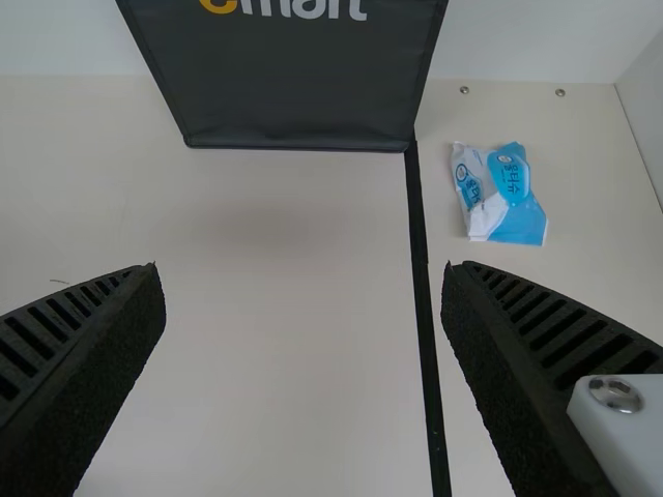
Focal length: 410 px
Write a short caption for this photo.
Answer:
Gripper above a pale work surface
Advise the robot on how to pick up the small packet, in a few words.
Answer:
Pinch it gently across its narrow middle
What's the depth of the point at (30,275) in this frame (cm)? No need to be exact. Digits only.
Answer:
46
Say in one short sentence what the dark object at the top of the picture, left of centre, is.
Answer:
It is a dark fabric-like item, possibly a bag or bin, with yellow and white lettering on it.
